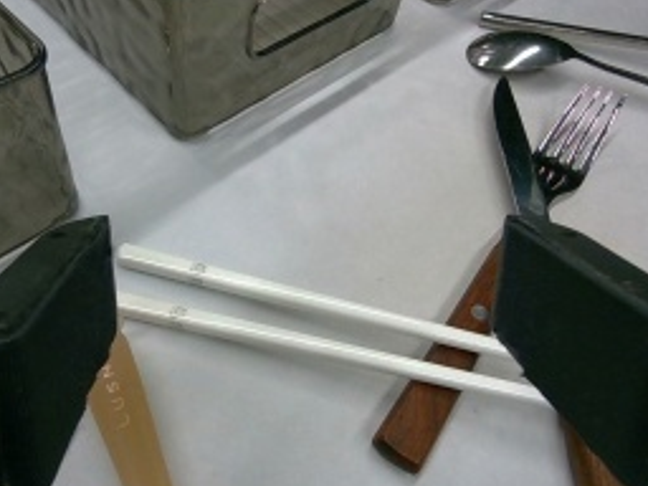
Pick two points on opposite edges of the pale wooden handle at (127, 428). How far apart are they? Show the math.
Physical span ≈ 1.5 cm
Opposite edges: (102, 437), (152, 421)
Span in the image = sqrt((152 - 102)^2 + (437 - 421)^2) = 52 px
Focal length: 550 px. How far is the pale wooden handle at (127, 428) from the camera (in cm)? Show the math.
Depth = focal length * physical span / span in the image = 550 * 1.5 / 52 = 15.9 cm
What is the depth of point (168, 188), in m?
0.23
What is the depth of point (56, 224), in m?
0.21
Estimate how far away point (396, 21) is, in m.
0.31
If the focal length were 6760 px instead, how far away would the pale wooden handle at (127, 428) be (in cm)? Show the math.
Depth = focal length * physical span / span in the image = 6760 * 1.5 / 52 = 195.0 cm
